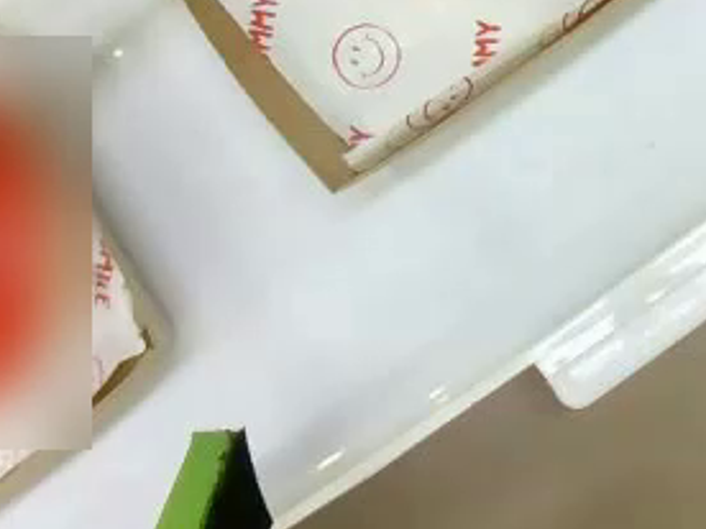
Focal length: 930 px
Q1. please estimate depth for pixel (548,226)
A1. about 231 mm

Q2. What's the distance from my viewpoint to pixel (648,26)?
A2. about 224 mm

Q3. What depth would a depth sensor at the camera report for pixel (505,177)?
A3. about 234 mm

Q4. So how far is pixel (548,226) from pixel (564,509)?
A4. about 75 mm

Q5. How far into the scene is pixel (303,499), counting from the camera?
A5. about 239 mm

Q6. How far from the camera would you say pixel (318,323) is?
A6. about 248 mm

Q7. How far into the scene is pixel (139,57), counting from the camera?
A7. about 266 mm

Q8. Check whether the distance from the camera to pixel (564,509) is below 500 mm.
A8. yes

